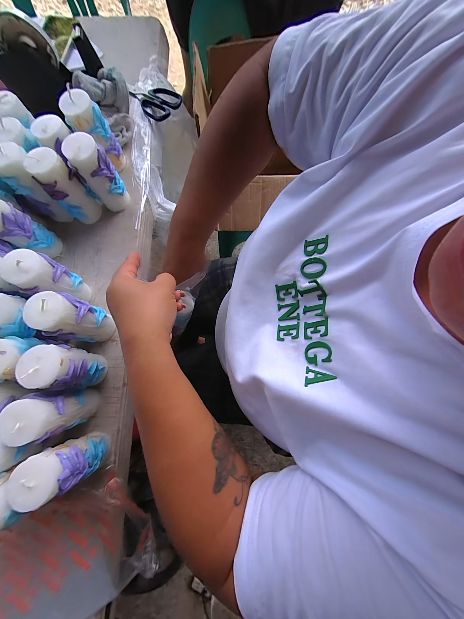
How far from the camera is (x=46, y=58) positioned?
14.62 inches

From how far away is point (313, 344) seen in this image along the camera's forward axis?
0.593 ft

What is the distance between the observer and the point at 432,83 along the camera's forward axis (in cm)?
13.5

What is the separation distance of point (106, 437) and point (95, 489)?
2.58 inches

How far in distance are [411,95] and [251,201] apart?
16.79 inches

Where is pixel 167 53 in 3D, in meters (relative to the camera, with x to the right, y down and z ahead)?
(-0.157, -0.622, 0.519)

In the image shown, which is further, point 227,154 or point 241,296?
point 227,154

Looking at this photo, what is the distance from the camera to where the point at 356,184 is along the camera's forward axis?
0.174 metres

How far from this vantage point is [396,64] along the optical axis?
0.483 ft

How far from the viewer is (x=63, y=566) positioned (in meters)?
0.284

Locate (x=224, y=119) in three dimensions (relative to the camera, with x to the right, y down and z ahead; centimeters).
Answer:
(-0.9, -21.9, 24.6)

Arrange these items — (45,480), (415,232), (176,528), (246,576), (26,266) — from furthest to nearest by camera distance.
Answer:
1. (26,266)
2. (45,480)
3. (176,528)
4. (246,576)
5. (415,232)

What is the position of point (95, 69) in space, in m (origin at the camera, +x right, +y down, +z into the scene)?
(-0.251, -0.444, 0.394)

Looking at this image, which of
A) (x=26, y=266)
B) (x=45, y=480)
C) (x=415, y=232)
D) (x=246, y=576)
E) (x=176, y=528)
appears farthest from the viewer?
(x=26, y=266)

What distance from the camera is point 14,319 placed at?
26.0cm

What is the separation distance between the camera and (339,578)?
0.437 ft

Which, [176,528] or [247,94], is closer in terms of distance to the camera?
[176,528]

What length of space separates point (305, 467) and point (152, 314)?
18.8 cm

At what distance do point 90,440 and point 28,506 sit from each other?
7.7cm

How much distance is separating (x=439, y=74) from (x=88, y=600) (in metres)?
0.625

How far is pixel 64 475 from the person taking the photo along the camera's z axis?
22.7 centimetres

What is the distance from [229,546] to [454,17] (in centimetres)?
39.1

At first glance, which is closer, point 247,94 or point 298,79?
point 298,79
